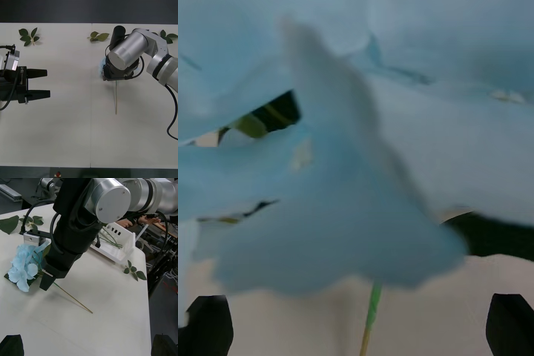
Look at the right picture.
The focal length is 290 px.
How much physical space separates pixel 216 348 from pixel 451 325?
0.384ft

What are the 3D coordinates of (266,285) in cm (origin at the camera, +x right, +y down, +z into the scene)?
(-4.5, 5.4, 14.9)

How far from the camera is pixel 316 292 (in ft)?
0.494

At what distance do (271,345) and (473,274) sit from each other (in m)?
0.114

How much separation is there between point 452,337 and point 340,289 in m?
0.067

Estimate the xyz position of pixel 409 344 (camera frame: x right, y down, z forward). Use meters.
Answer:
(0.029, 0.090, 0.162)

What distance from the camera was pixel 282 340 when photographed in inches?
6.39

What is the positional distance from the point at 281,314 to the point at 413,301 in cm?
6.9

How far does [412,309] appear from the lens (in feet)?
0.505

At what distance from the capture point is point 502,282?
0.485 feet

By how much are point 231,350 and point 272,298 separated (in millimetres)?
45

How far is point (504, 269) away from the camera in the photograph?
14.5 centimetres

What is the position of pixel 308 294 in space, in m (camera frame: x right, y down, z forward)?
(-0.024, 0.059, 0.151)

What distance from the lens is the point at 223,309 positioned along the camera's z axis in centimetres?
9.5

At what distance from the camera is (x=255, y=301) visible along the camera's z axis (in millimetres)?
153

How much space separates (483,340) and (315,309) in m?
0.092

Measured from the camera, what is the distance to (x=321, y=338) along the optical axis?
161 mm

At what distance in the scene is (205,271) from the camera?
147 mm
